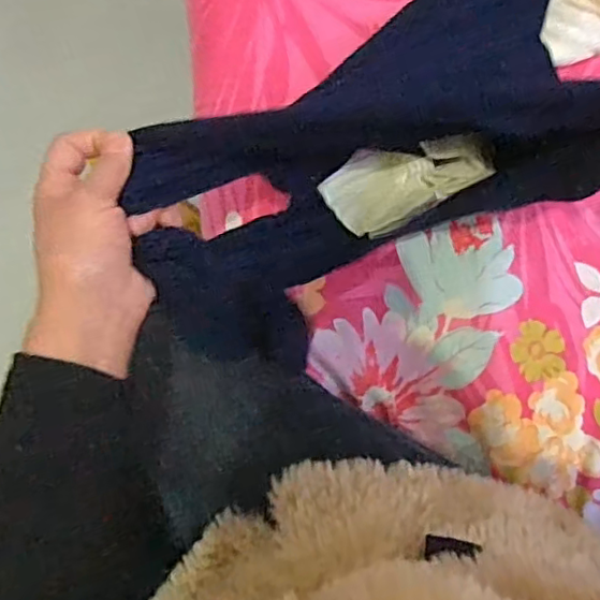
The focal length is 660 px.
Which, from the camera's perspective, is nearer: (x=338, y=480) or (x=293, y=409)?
(x=338, y=480)

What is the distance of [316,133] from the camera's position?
494mm

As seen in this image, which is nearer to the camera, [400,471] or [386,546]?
[386,546]

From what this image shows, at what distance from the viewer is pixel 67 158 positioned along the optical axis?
1.316ft

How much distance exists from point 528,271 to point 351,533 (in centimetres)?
29.6

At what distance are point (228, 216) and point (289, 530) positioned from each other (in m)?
0.31

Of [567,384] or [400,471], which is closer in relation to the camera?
[400,471]

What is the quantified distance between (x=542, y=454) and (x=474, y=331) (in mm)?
114

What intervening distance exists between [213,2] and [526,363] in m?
0.46

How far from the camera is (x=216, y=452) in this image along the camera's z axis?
1.604 feet

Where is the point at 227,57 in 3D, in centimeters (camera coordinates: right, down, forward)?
(-7.1, -23.7, 62.9)

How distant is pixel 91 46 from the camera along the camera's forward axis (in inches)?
42.62

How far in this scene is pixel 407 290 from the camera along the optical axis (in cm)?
57.4

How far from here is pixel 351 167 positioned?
1.741ft

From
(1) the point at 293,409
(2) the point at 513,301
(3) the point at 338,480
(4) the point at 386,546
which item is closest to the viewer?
(4) the point at 386,546

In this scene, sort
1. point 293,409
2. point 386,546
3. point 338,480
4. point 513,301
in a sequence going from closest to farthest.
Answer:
1. point 386,546
2. point 338,480
3. point 293,409
4. point 513,301

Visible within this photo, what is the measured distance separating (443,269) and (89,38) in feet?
2.65

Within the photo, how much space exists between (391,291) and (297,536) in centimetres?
24.8

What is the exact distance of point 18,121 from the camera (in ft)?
3.60

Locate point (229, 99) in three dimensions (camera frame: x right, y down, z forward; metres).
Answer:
(-0.067, -0.192, 0.618)

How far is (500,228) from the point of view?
0.57 m

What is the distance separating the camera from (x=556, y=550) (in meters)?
0.40

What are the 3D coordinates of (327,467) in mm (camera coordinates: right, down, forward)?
(19, 106, 435)
